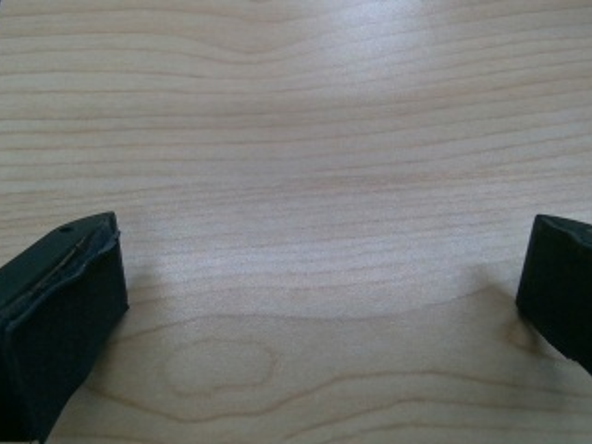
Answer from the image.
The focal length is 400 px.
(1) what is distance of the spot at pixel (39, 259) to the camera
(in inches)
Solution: The depth is 2.5 in.
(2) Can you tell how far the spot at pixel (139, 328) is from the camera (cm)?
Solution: The depth is 9.3 cm.
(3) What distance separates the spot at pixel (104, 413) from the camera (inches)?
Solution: 3.3 in.
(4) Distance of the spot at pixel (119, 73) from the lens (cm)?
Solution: The camera is 12.5 cm from the spot at pixel (119, 73).
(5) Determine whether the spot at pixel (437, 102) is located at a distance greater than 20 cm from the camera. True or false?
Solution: false
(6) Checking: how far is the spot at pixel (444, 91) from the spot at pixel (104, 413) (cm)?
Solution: Roughly 12.6 cm in a straight line.
